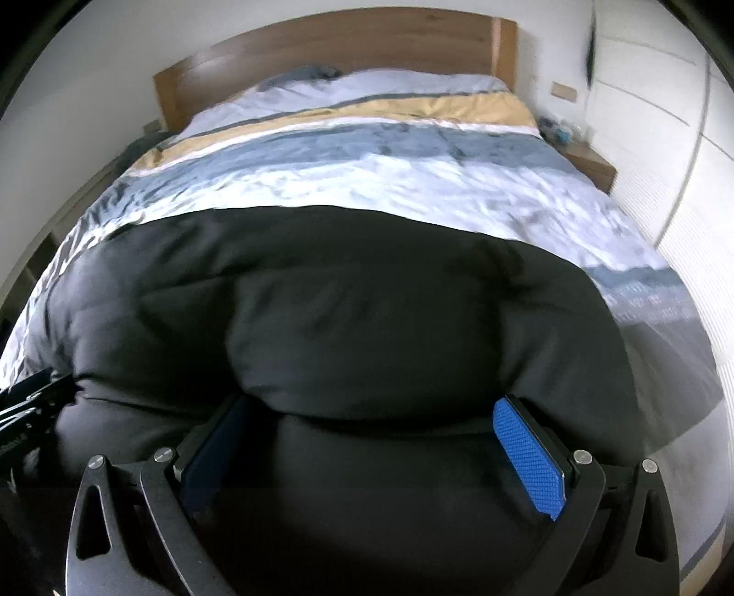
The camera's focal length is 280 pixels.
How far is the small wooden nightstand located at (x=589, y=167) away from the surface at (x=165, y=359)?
Roughly 139.8 cm.
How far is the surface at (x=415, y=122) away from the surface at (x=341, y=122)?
Roughly 22.6 cm.
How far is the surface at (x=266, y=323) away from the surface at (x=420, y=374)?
Roughly 5.7 cm.
